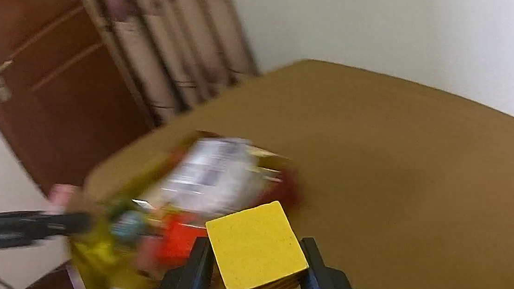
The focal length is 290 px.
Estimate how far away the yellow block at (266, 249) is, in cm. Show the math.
True size: about 3.1 cm
Endpoints: (217, 268), (296, 238)
Apparent size = sqrt((296 - 217)^2 + (268 - 238)^2) = 85 px
Distance = focal length * true size / apparent size = 290 * 3.1 / 85 = 10.6 cm
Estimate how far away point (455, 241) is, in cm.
19.0
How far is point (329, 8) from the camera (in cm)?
51.8
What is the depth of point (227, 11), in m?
0.841
